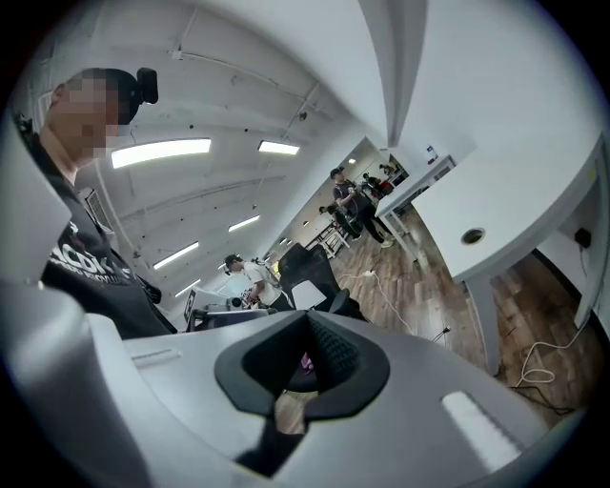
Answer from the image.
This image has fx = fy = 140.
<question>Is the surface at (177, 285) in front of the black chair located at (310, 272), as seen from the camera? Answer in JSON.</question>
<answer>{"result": false}</answer>
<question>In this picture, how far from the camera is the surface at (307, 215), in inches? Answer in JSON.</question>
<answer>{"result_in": 196.2}</answer>
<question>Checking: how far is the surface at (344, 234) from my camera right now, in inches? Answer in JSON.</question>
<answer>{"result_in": 187.2}</answer>
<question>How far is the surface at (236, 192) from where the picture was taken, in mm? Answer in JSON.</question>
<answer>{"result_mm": 3768}</answer>
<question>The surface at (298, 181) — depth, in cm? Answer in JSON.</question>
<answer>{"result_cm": 449.2}</answer>
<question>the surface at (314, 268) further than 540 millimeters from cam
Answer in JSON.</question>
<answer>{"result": true}</answer>
